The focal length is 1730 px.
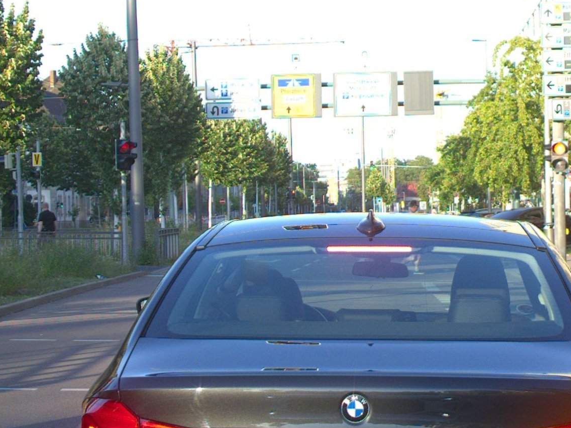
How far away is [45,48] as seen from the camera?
34931mm

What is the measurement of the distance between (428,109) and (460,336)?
70277mm

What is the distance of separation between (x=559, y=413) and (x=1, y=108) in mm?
31115

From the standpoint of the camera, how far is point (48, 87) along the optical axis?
119 feet

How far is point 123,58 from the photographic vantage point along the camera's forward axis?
52.3 metres

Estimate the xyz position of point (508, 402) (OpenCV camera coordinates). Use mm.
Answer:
(582, 488, 4499)

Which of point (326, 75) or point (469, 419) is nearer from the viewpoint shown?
point (469, 419)

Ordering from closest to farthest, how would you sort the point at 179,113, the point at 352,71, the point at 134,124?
1. the point at 134,124
2. the point at 179,113
3. the point at 352,71

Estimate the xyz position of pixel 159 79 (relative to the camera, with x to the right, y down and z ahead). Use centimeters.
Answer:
(-387, -409, 5321)

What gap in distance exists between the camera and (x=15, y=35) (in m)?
34.8

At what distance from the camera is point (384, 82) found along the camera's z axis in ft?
246

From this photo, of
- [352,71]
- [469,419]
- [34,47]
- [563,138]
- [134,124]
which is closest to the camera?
[469,419]

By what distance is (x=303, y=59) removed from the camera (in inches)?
3050

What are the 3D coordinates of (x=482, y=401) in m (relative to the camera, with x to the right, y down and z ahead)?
(0.52, 0.49, 4.53)

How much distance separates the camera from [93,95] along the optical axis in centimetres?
5184

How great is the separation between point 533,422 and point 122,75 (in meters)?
47.6

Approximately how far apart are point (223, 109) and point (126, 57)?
23.1 m

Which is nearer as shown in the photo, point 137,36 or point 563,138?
point 563,138

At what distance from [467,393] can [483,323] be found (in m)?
0.19

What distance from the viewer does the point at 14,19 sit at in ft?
115

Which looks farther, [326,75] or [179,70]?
[326,75]

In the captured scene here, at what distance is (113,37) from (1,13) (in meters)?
18.0

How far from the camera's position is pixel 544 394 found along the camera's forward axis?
4.59 m
